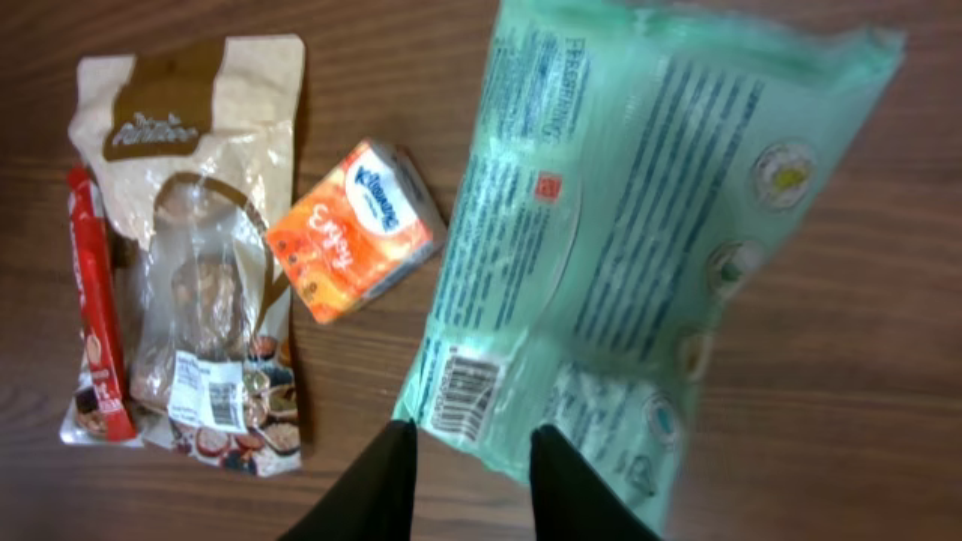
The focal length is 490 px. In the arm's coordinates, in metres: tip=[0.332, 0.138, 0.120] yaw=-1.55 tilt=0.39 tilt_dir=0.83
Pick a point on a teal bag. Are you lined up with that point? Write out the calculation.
Teal bag: pixel (672, 117)
Where the gripper would land: (508, 391)
Offset right in the image ~ 0.033 m
Offset up in the image ~ 0.063 m
Image right, in the arm's axes = (cos(yaw), sin(yaw)) = (cos(-1.55), sin(-1.55)) = (0.021, -1.000)
Image up, in the arm's axes = (-sin(yaw), cos(yaw)) = (1.000, 0.021)
Move = offset right * image right + offset up * image up = 0.033 * (0.021, -1.000) + 0.063 * (1.000, 0.021) = (0.064, -0.032) m
New position = tip + move = (0.332, 0.138) + (0.064, -0.032) = (0.396, 0.106) m
Length of the move = sqrt(0.064**2 + (-0.032)**2) = 0.072 m
Lined up (within 0.02 m)? 0.072 >= 0.02, so no
